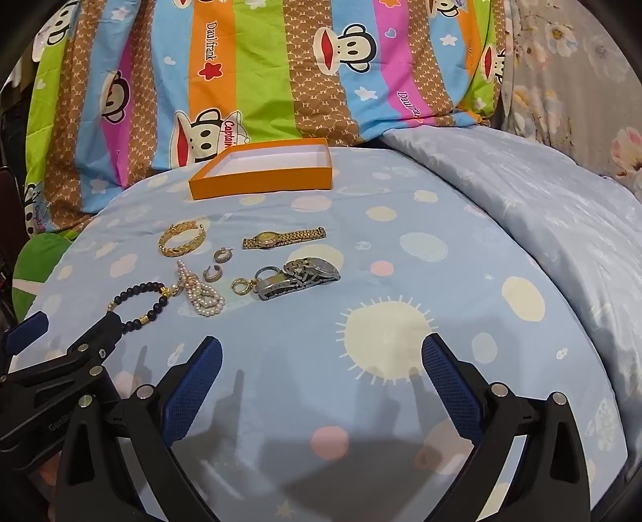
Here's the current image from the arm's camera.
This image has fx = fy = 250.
How far away does the spot at pixel (350, 180) sit from the point where this was shot in centimeters?
=> 35.0
Say the depth of the spot at pixel (195, 134). In centimeters, please.
=> 48.9
Depth estimate for the spot at pixel (455, 124), please. In centimeters, please.
=> 62.1
Let me know whether the spot at pixel (458, 127) is farther from the camera than 100 centimetres. Answer yes or no.
=> no
Not the pixel distance, the real one: how far is the spot at pixel (460, 394) from the spot at pixel (194, 117) in centimeters?
=> 70.4
Please tell me the depth of the spot at pixel (180, 392) as seen from the camera. In centimeters, please.
=> 6.9
Taking depth into account, what's the distance between the spot at pixel (195, 134) and the spot at pixel (180, 392) in centimeters?
=> 62.4
